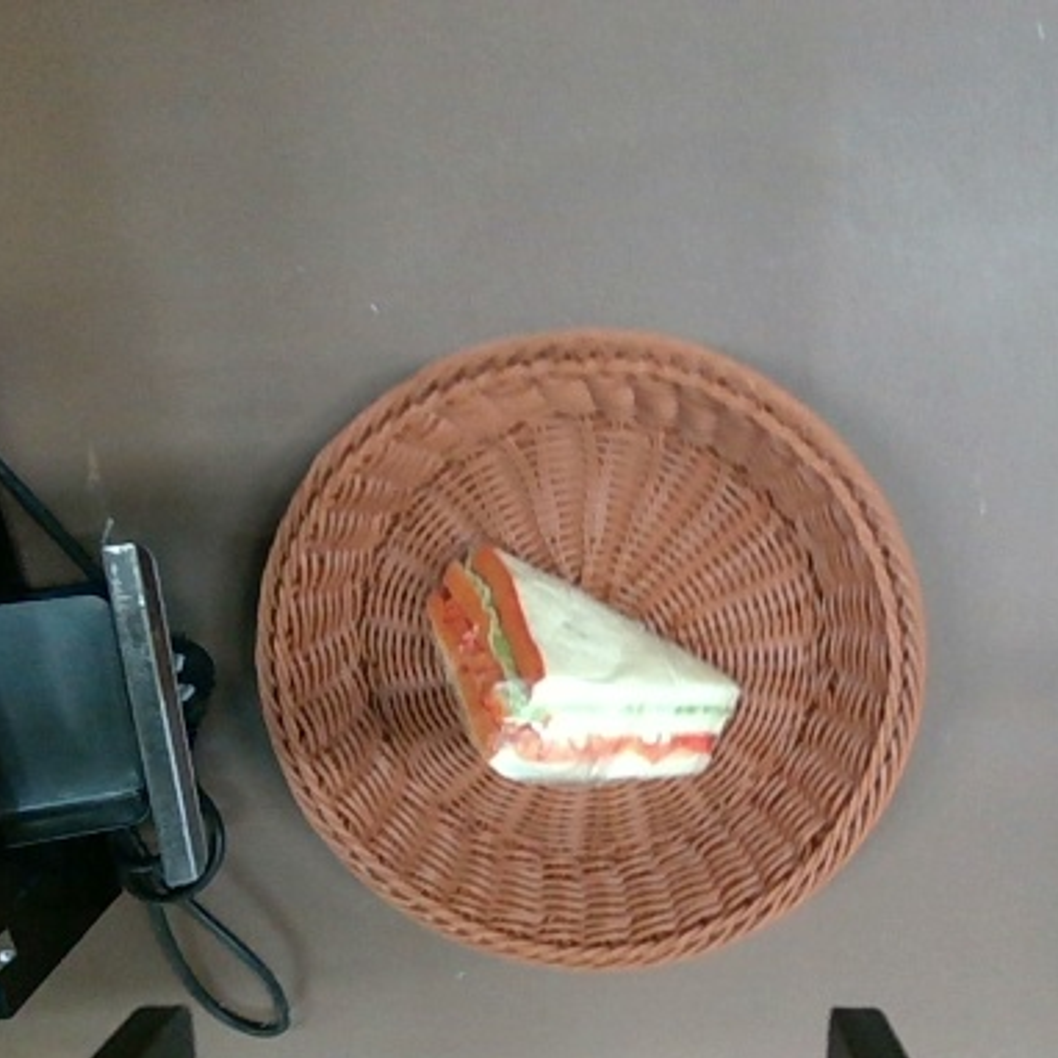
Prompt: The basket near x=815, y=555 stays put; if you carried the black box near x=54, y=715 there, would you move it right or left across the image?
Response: Right.

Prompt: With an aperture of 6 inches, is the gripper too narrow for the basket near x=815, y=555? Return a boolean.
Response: True

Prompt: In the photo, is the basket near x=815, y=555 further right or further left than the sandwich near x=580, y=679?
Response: Right.

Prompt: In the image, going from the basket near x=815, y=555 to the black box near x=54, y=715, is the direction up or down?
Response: Down.

